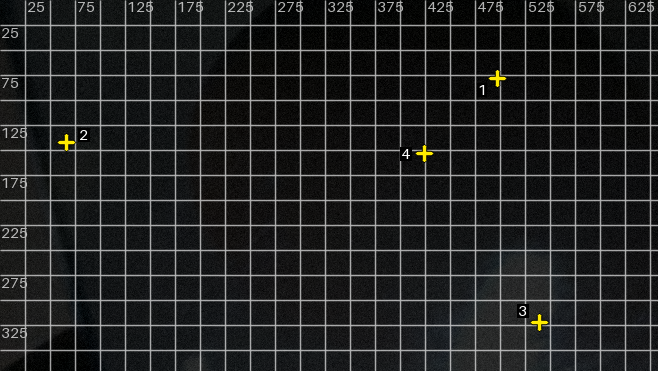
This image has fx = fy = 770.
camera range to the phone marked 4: 3.2 inches
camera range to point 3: 3.4 inches
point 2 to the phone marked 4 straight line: 1.5 inches
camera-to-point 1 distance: 3.0 inches
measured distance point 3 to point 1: 1.2 inches
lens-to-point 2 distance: 3.4 inches
